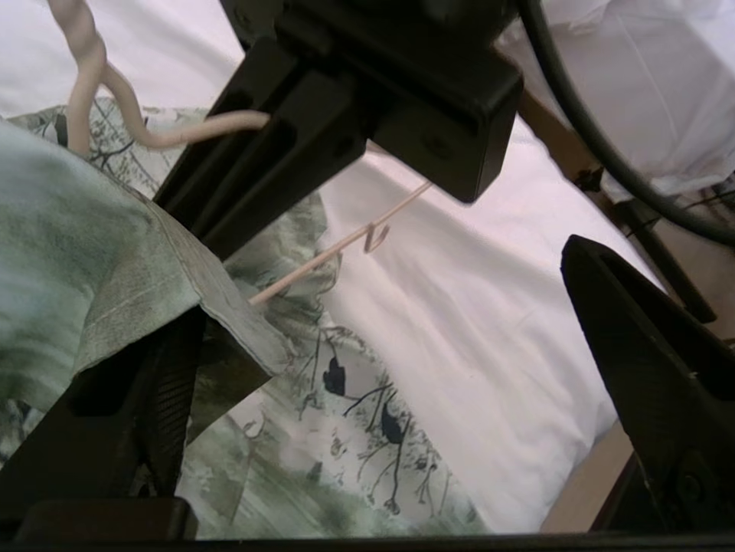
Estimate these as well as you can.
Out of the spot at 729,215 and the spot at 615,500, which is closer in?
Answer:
spot at 615,500
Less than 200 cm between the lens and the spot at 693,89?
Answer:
Yes.
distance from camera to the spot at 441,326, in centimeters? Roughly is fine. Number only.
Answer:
38
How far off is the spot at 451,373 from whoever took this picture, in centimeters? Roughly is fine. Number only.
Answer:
37
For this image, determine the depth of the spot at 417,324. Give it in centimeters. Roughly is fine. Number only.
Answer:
37
